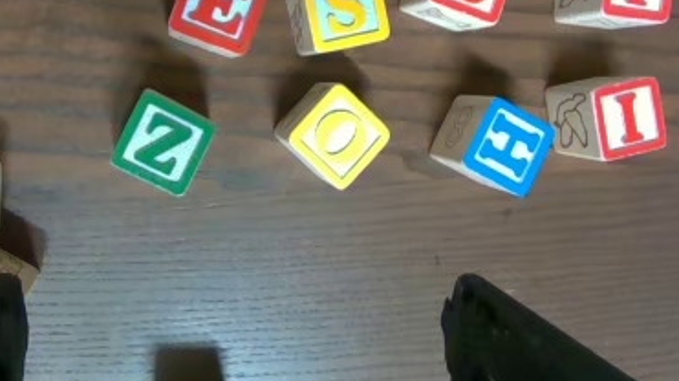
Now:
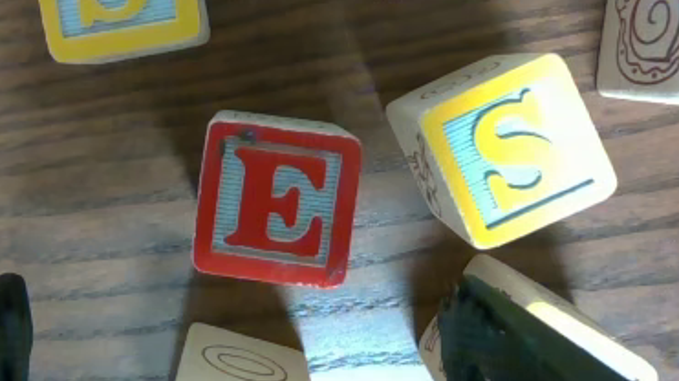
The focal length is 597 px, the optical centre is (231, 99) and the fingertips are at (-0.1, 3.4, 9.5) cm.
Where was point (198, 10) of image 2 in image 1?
out of view
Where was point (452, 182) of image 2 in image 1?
[312, 15]
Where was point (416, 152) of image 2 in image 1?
[296, 5]
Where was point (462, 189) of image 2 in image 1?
[315, 19]
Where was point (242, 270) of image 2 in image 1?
[193, 31]
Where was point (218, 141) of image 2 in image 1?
out of view
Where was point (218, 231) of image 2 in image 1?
[186, 10]
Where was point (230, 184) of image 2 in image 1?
out of view
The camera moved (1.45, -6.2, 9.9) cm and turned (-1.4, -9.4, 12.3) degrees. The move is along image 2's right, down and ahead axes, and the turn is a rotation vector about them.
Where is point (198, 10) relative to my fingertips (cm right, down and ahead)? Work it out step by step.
Same point in image 1: out of view, so can't triangulate
Estimated depth ≈ 11.4 cm
Right of the camera = (x − centre x) × depth ÷ focal length = (198 − 231) × 11.4 ÷ 597 = -0.6 cm
Down from the camera = (y − centre y) × depth ÷ focal length = (10 − 99) × 11.4 ÷ 597 = -1.7 cm
From the fingertips = (right, down, depth) − fingertips = (-0.6, -1.7, 11.4) − (-0.1, 3.4, 9.5) = (-0.5, -5.1, 1.9) cm
Between the fingers? no
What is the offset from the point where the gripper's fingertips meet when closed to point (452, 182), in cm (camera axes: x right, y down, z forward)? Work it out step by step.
Same point in image 1: (312, 15)
Lens distortion: small
With the camera's turn undone = (312, 15) rotated by (1.4, 9.4, -12.3) degrees = (392, -30)
Shift in y = -30 − 182 = -212 px
Pixels from centre = -30 − 99 = -129 px
Depth = (focal length × move down − pixels from centre × move ahead) ÷ shift = (597 × (-6.2) − (-129) × 9.9) ÷ (-212) = (-3701.4 − (-1277.1)) ÷ (-212) = -2424.3 ÷ (-212) = 11.4 cm
Right of the camera = (x − centre x) × depth ÷ focal length = (452 − 231) × 11.4 ÷ 597 = 4.2 cm
Down from the camera = (y − centre y) × depth ÷ focal length = (182 − 99) × 11.4 ÷ 597 = 1.6 cm
From the fingertips = (right, down, depth) − fingertips = (4.2, 1.6, 11.4) − (-0.1, 3.4, 9.5) = (4.3, -1.8, 1.9) cm
Between the fingers? no
